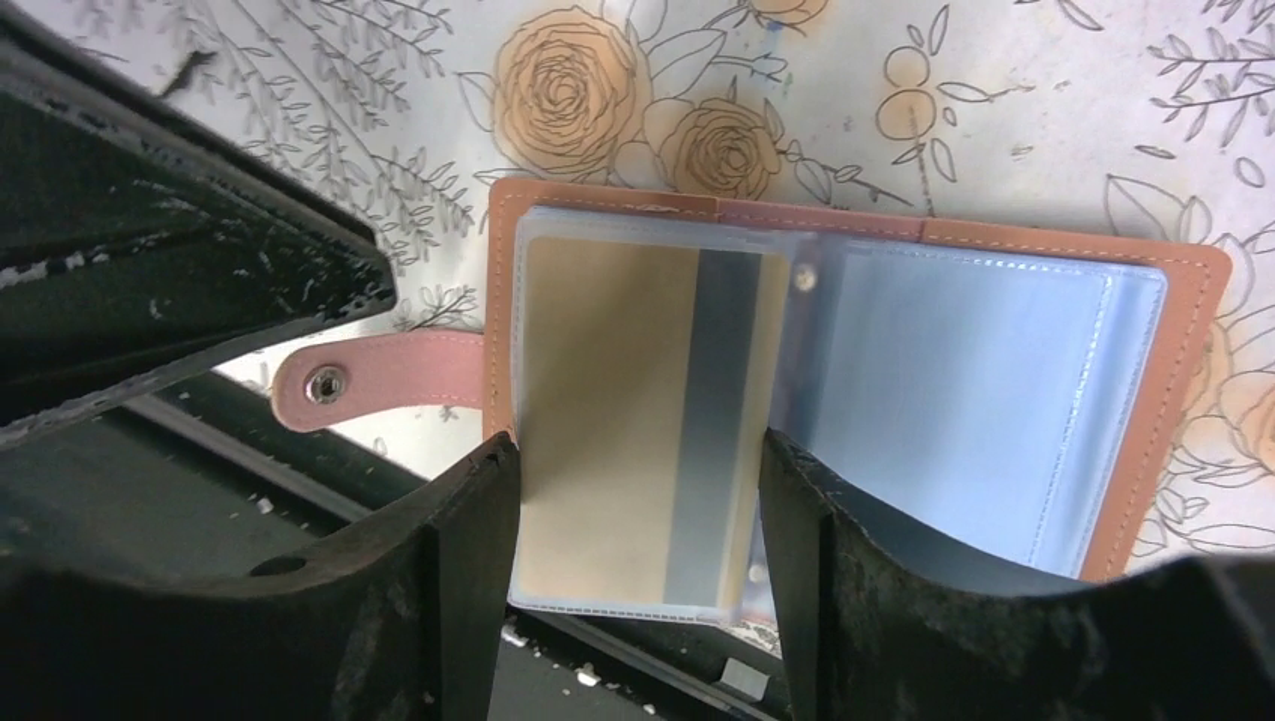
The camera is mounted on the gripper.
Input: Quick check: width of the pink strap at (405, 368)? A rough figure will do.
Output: 2 cm
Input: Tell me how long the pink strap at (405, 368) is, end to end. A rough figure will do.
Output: 5 cm
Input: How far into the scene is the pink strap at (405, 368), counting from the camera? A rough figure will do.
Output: 17 cm
